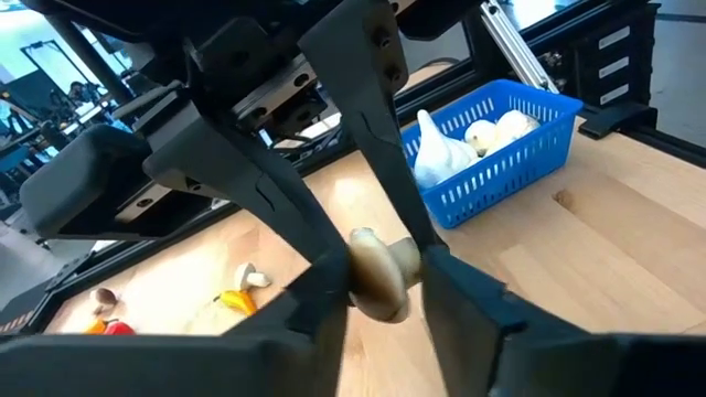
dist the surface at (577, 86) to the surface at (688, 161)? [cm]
29.8 cm
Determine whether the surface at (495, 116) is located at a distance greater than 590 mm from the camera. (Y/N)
N
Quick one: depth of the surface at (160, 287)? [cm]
45.6 cm
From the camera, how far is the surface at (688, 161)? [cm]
26.3 cm
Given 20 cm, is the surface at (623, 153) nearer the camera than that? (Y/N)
N
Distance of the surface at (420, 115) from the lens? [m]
0.343 m
